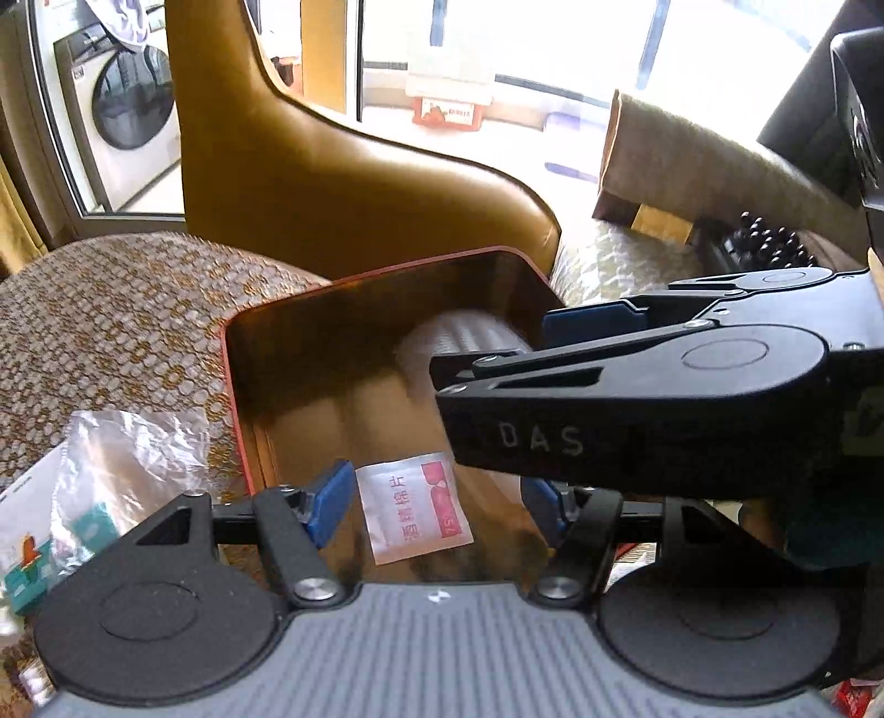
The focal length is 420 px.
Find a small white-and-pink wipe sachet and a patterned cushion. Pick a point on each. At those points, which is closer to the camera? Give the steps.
Small white-and-pink wipe sachet: at (415, 506), depth ≈ 18.4 cm
Patterned cushion: at (111, 320), depth ≈ 26.4 cm
Compare the depths: 18.4 < 26.4
Closer: small white-and-pink wipe sachet
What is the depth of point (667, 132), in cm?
39.5
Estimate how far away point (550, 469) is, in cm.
7.8
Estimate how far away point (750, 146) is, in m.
0.39
